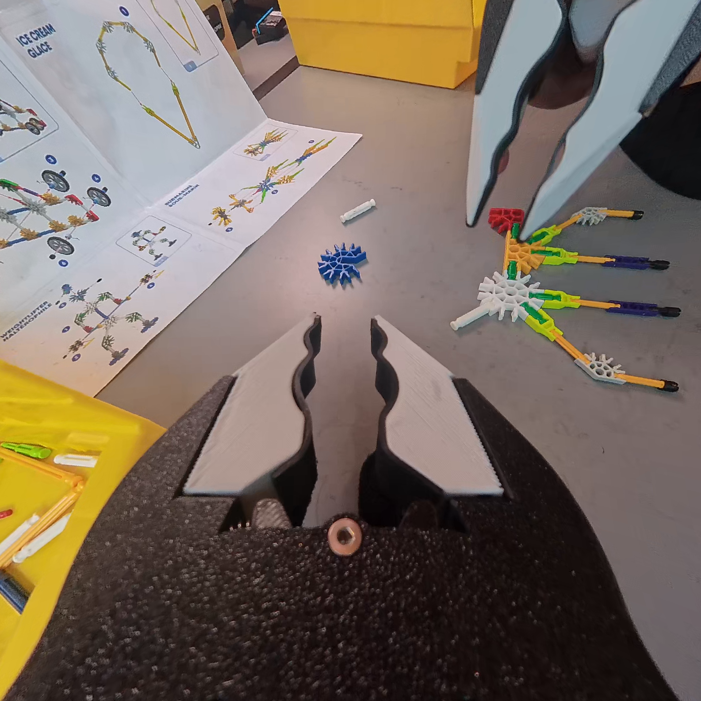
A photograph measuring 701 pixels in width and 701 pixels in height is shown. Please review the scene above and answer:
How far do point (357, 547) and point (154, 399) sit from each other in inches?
7.77

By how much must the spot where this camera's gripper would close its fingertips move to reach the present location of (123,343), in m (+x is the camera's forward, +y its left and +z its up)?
(0.074, 0.175, -0.009)

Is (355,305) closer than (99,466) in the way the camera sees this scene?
No

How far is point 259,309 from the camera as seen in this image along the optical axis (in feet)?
0.73

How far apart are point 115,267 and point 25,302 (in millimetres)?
82

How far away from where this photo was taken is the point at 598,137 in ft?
0.45

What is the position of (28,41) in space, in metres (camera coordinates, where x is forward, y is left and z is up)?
(0.225, 0.247, 0.237)

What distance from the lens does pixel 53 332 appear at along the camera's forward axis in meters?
0.24

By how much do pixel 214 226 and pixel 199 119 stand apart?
146mm

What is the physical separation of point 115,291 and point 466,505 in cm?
31.4

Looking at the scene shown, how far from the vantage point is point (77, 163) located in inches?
10.47

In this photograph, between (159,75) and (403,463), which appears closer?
(403,463)

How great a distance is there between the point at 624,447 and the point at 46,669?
7.88 inches

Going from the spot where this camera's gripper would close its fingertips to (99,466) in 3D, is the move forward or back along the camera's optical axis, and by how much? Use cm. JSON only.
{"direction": "back", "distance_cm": 2.9}

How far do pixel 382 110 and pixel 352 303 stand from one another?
0.908 feet

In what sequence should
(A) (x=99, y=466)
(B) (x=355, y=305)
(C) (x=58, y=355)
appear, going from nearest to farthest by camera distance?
(A) (x=99, y=466), (B) (x=355, y=305), (C) (x=58, y=355)

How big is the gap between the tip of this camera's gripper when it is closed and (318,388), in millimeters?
52

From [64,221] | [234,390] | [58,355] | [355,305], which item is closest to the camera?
[234,390]

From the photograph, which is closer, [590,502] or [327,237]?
[590,502]

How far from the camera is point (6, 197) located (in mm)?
240

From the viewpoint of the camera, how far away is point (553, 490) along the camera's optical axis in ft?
0.21

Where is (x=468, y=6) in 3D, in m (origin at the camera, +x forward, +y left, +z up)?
(0.270, -0.108, 0.316)

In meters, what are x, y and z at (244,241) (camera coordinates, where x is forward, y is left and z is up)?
(0.264, 0.095, 0.098)

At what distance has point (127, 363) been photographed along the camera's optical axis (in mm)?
216

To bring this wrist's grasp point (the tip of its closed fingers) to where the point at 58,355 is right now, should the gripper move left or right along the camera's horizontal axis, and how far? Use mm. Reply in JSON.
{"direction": "left", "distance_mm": 229}

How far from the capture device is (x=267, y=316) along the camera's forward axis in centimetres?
21.7

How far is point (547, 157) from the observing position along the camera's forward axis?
0.25 meters
